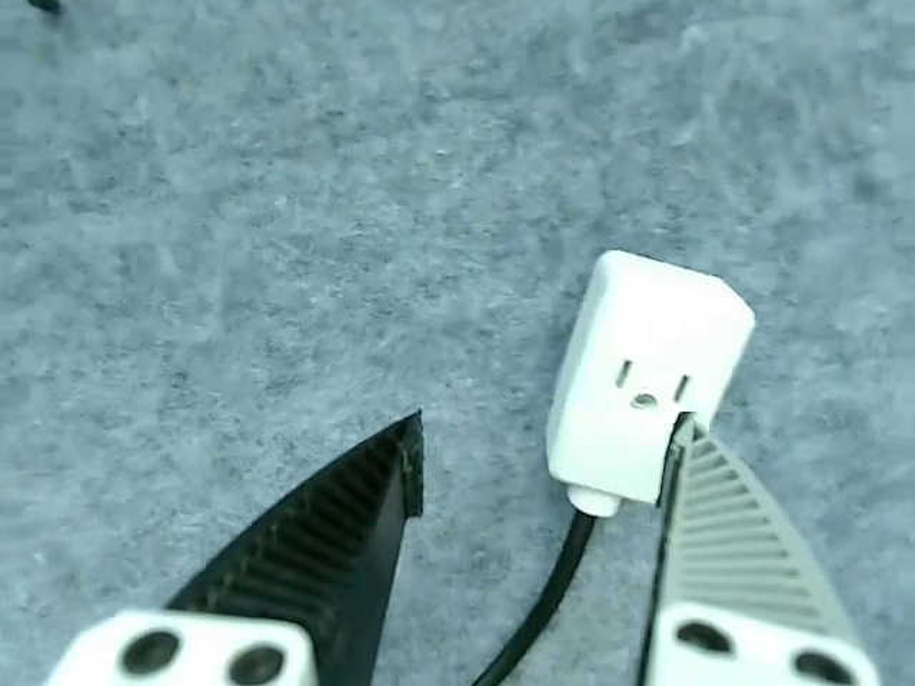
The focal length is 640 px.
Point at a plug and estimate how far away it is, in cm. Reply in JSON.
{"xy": [662, 329], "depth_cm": 12.4}
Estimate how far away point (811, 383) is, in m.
0.15
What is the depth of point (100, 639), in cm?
7.1
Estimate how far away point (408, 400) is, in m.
0.15
